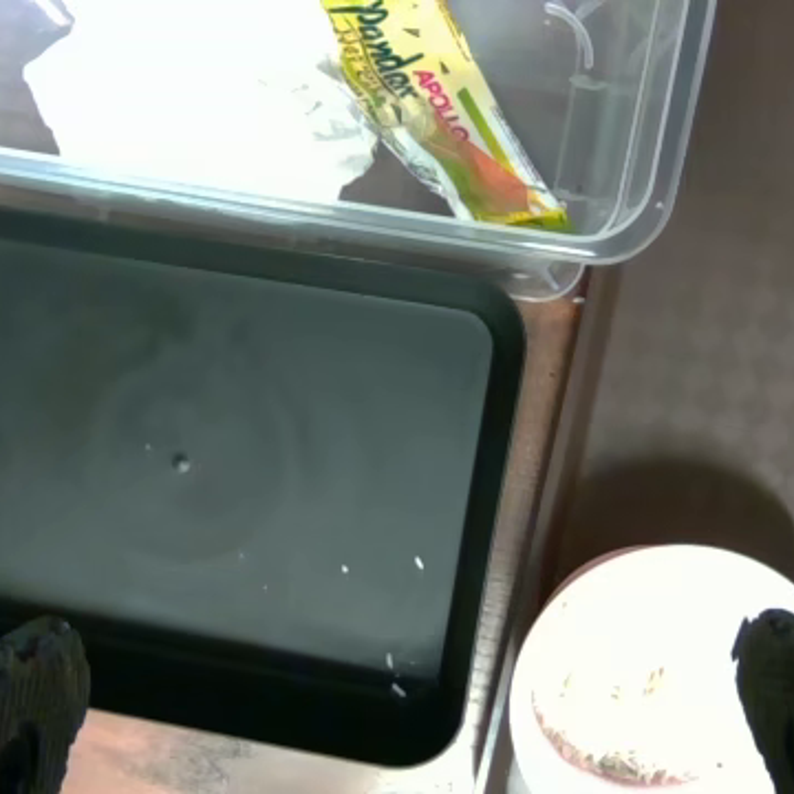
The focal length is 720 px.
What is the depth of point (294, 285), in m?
0.303
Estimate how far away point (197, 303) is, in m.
0.306
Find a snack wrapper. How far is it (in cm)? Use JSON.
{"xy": [415, 80], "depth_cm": 27.6}
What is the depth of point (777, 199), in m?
0.288
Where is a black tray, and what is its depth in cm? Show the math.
Location: (162, 433)
Edges: (116, 709), (188, 240)
Size in the image = √((188 − 116)² + (709 − 240)²) = 474 px
Real size ≈ 19.4 cm
Depth = focal length × real size ÷ size in the image = 720 × 19.4 ÷ 474 = 29.5 cm
